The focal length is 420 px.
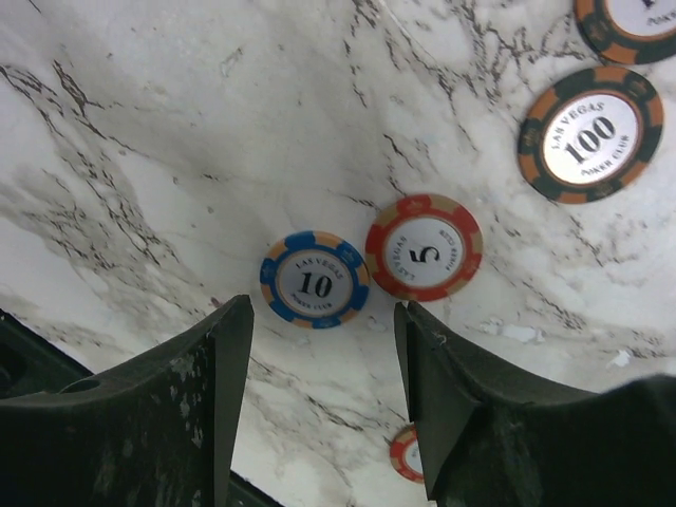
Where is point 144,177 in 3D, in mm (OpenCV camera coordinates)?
(-67, -27, 140)

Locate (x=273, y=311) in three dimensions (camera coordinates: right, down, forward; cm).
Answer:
(-2.6, 2.1, 16.1)

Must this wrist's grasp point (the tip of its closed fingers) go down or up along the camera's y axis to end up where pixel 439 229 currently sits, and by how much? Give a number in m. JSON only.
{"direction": "up", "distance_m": 0.028}

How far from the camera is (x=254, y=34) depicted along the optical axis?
118 millimetres

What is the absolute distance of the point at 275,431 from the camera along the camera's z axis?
0.629 feet

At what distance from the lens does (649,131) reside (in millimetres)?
120

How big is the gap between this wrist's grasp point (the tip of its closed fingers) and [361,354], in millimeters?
30

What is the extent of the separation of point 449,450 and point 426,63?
0.100m

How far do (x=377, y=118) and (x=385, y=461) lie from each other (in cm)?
15.5

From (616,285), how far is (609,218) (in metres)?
0.027

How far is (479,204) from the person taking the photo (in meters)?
0.135

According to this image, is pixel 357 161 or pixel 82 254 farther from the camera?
pixel 82 254

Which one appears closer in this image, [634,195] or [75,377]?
[634,195]

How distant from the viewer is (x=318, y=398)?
0.591 ft

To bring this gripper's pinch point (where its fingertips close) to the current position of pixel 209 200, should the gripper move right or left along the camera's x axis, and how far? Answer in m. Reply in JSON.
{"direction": "left", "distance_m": 0.039}

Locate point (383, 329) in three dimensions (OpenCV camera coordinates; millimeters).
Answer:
(17, 28, 161)

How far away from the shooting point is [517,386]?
72 mm

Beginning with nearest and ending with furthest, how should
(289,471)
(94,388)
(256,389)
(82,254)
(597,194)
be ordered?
(94,388) → (597,194) → (82,254) → (256,389) → (289,471)

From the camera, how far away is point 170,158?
136 mm

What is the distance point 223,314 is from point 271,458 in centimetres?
10.9

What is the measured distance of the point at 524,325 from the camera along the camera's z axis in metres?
0.155

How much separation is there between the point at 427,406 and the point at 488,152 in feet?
0.254

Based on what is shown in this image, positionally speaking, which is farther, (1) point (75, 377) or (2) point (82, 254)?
(1) point (75, 377)

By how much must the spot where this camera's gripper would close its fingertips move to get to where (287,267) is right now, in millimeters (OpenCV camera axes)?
(-13, -15, 1)

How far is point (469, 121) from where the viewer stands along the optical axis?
124 mm

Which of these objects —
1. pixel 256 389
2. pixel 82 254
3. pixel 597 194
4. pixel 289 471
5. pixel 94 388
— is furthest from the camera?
pixel 289 471

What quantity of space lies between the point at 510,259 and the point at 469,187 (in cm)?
3.1
